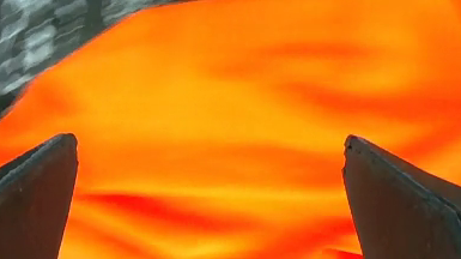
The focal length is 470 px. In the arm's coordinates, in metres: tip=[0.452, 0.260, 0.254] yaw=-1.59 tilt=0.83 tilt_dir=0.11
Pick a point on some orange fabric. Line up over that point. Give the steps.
Orange fabric: pixel (211, 110)
Where the gripper would land: (249, 98)
Error right in the image ≈ -0.031 m
Error up in the image ≈ -0.010 m
Image right, in the arm's axes = (cos(yaw), sin(yaw)) = (cos(-1.59), sin(-1.59)) = (-0.019, -1.000)
Image up, in the arm's axes = (-sin(yaw), cos(yaw)) = (1.000, -0.019)
Move = error right × image right + error up × image up = -0.031 × (-0.019, -1.000) + (-0.010) × (1.000, -0.019) = (-0.009, 0.031) m
New position = tip + move = (0.452, 0.260) + (-0.009, 0.031) = (0.443, 0.291) m
Length of the move = √((-0.009)² + 0.031²) = 0.032 m
Lined up before the move (within 0.02 m)? 0.032 ≥ 0.02, so no
